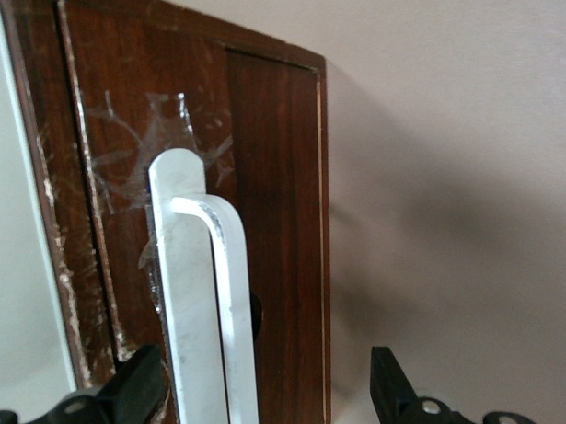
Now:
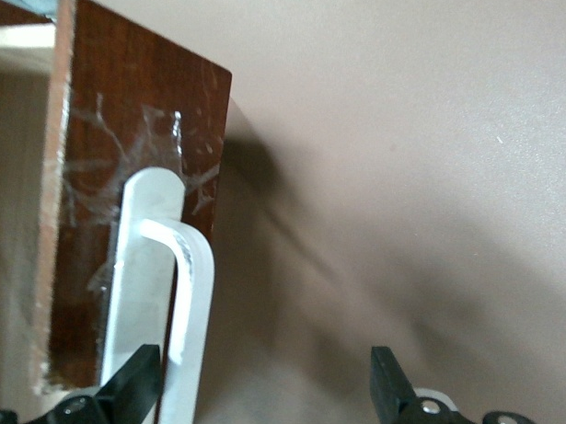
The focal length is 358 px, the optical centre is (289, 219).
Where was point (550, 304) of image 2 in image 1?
out of view
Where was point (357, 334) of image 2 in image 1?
[538, 304]
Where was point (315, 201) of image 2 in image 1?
[462, 164]
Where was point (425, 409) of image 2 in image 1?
on the gripper
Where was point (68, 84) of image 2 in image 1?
moved
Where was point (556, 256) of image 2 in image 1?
out of view
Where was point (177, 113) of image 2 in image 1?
moved
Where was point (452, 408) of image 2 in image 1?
on the gripper
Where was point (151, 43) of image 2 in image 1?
moved
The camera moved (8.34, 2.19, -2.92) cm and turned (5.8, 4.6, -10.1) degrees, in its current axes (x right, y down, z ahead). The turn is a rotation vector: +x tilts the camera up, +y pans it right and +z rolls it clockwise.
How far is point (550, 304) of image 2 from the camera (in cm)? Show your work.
Match in image 1: out of view, so can't triangulate
Depth by eye ≈ 21.1 cm
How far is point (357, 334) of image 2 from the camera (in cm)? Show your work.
Match in image 1: (538, 304)
Lens distortion: small
With the camera's turn undone = (538, 304) rotated by (-5.8, -4.6, 10.1) degrees = (484, 378)
Shift in x = 484 - 357 = 127 px
Pixels from centre = 484 - 289 = 195 px
Depth = (focal length × move right - pixels from centre × move ahead) / shift = (358 × 8.34 - 195 × (-2.92)) / 127 = (2985.72 - (-569.4)) / 127 = 3555.12 / 127 = 28.0 cm
